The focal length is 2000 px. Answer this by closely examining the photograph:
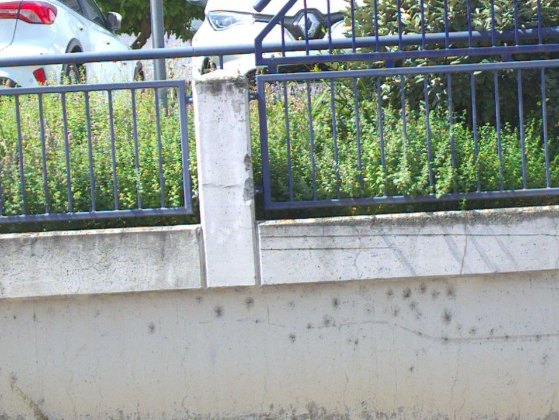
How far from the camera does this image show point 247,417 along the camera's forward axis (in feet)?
36.8

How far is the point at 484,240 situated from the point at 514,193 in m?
0.40

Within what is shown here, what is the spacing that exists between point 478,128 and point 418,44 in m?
1.07

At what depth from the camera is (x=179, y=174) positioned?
37.3ft

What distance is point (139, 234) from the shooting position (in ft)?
36.3

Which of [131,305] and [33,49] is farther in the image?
[33,49]

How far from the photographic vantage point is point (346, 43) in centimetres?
1307

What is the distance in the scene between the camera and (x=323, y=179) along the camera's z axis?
11.5 meters

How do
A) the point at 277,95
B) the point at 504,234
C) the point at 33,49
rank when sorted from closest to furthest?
the point at 504,234, the point at 277,95, the point at 33,49

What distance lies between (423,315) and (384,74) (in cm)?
185

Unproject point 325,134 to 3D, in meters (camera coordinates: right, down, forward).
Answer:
(0.27, -0.43, 11.59)

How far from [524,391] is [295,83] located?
212cm

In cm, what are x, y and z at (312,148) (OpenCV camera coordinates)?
(19, -36, 1170)

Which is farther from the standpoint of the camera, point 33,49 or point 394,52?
point 33,49

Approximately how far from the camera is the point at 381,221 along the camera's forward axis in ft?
36.5

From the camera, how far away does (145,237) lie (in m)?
11.1

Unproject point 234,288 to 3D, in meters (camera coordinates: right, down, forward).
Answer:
(-0.25, 0.43, 11.09)

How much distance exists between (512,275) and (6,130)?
10.4 ft

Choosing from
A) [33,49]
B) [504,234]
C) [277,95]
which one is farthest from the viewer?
[33,49]

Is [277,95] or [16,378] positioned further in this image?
[277,95]

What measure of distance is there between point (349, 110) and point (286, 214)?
138 cm

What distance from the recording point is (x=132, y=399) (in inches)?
441

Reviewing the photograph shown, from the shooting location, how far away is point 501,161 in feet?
37.1
